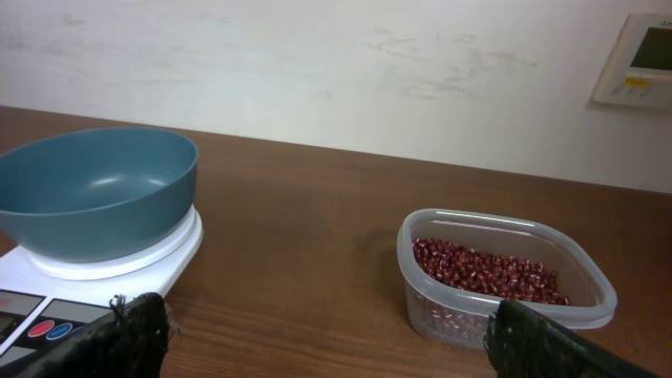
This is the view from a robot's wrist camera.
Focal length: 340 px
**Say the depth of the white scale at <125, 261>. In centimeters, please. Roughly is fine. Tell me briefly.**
29 cm or so.

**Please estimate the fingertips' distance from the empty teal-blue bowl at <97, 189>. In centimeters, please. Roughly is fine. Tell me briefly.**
My estimate: 37 cm.

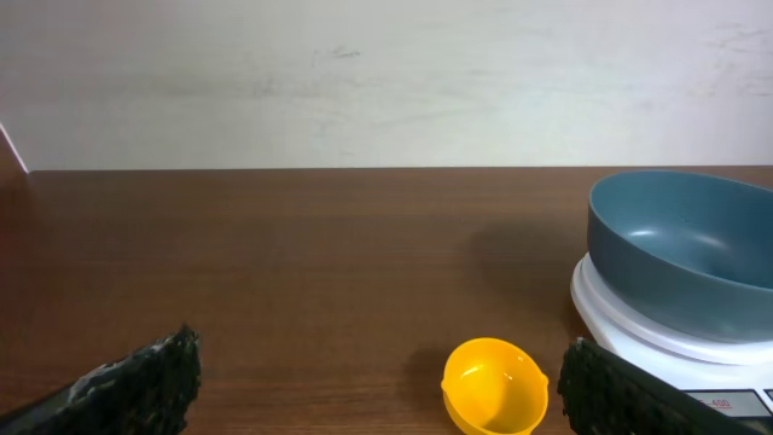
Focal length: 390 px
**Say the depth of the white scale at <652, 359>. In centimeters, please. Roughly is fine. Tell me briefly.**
27 cm or so.

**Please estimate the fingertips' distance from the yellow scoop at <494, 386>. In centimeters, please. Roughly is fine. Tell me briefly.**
My estimate: 20 cm.

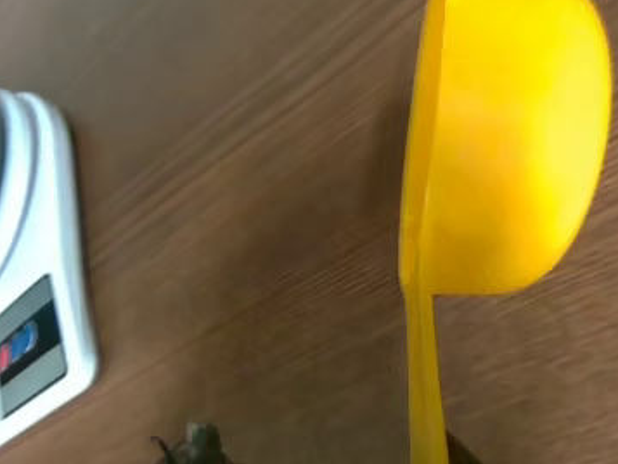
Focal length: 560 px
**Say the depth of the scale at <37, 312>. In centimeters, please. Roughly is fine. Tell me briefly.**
29 cm or so.

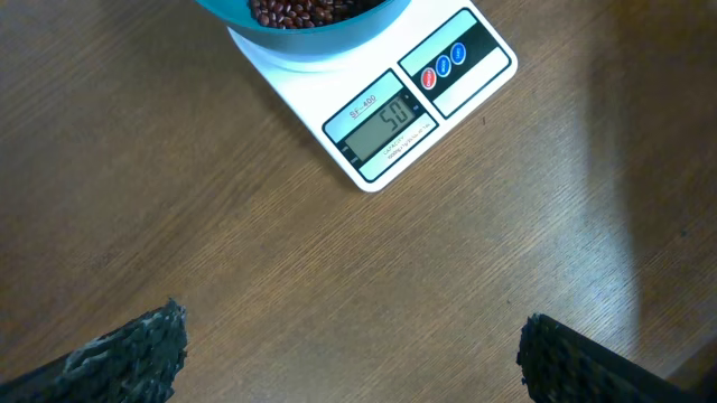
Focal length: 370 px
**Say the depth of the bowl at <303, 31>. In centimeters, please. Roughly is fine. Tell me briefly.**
19 cm or so.

